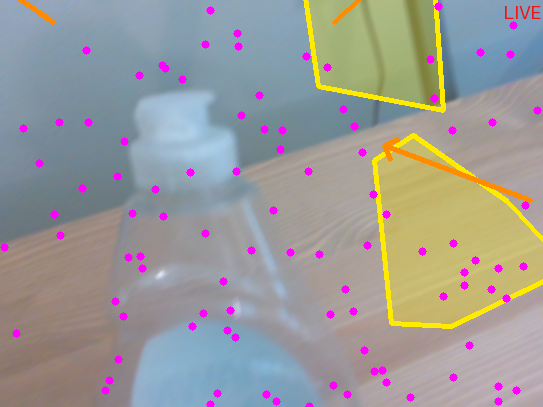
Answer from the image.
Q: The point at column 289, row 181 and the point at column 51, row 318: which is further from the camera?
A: point at column 289, row 181
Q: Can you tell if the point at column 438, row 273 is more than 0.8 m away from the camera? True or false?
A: False.
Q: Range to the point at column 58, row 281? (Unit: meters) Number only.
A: 0.346
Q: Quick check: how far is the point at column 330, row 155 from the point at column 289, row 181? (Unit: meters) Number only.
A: 0.040
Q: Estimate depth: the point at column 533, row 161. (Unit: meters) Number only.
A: 0.398
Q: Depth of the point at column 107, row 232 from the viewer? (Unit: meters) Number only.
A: 0.370
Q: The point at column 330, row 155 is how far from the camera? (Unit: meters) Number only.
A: 0.397
